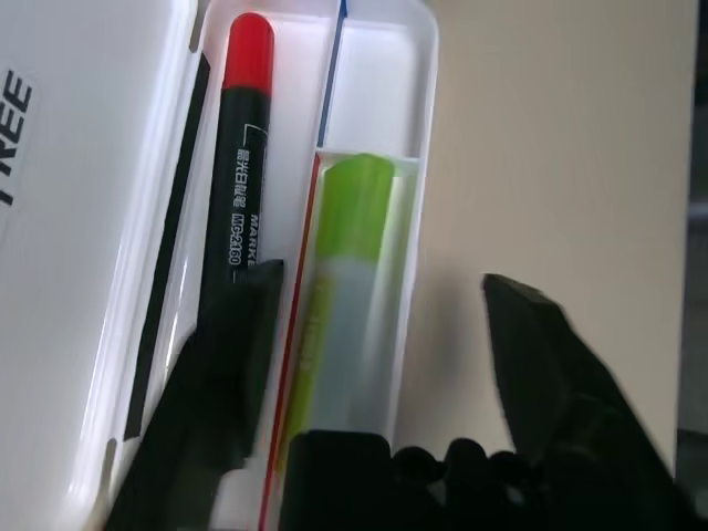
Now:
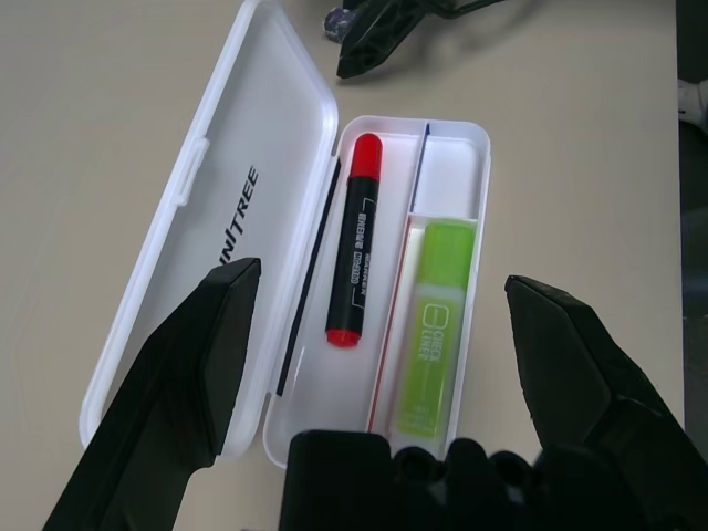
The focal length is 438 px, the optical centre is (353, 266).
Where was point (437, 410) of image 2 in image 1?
hidden
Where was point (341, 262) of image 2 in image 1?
[214, 229]
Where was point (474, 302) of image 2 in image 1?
[413, 281]
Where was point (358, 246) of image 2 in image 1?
[239, 203]
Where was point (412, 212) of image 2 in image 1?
[320, 147]
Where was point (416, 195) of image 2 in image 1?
[328, 117]
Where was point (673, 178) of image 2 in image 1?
[687, 93]
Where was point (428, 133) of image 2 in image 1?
[345, 14]
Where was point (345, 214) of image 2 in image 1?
[218, 149]
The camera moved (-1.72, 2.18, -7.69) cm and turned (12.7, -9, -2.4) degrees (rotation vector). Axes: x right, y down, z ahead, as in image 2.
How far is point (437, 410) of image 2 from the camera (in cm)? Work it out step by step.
Match in image 1: hidden, so can't triangulate
Estimated depth ≈ 19.7 cm
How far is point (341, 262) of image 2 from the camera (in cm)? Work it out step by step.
Match in image 1: (214, 229)
Lens distortion: small
Without the rotation = (214, 229) rotated by (-12.7, 9, 2.4) degrees = (286, 322)
Parallax in y = 322 − 262 = 60 px
Pixels from centre = 322 − 266 = 56 px
Depth = (focal length × move down − pixels from centre × move ahead) ÷ parallax = (438 × 2.18 − 56 × (-7.69)) ÷ 60 = (954.84 − (-430.64)) ÷ 60 = 1385.48 ÷ 60 = 23.1 cm
